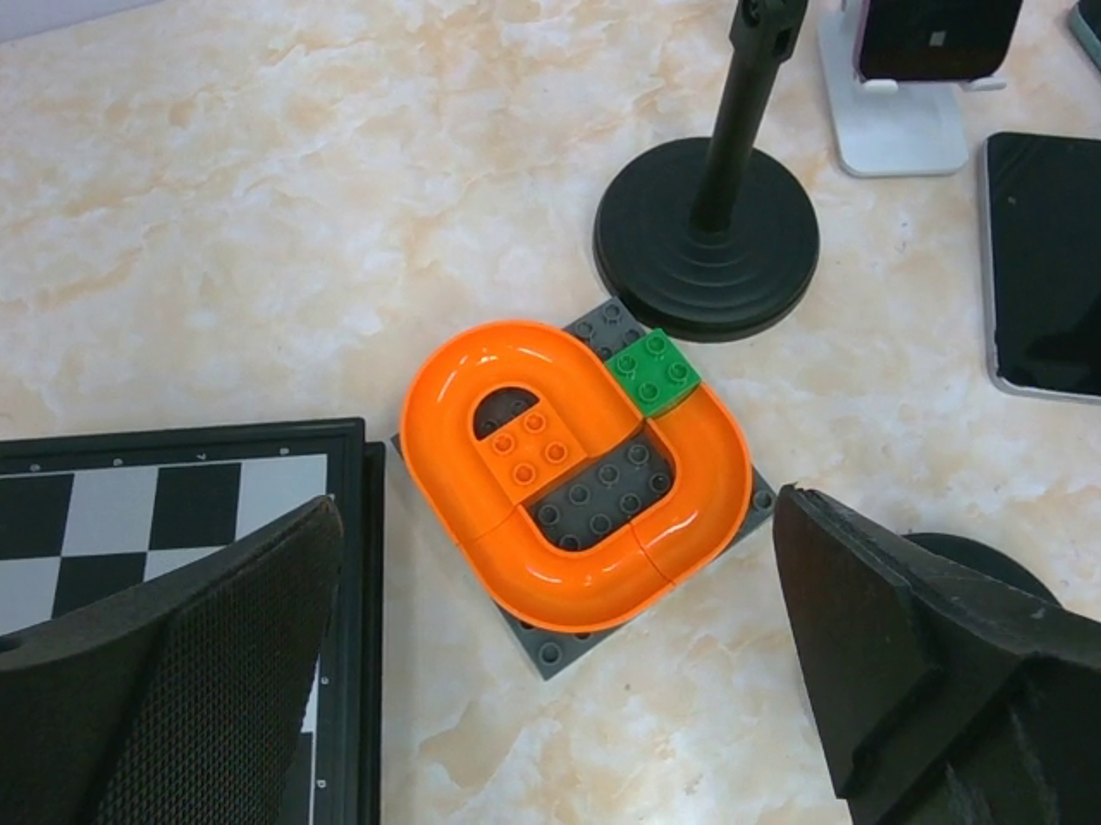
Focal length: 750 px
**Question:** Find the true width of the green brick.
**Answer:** About 3.0 centimetres.

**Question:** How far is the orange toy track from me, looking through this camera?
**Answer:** About 32.2 centimetres.

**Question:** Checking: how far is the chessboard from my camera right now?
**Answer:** About 30.1 centimetres.

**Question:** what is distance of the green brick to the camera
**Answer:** About 32.7 centimetres.

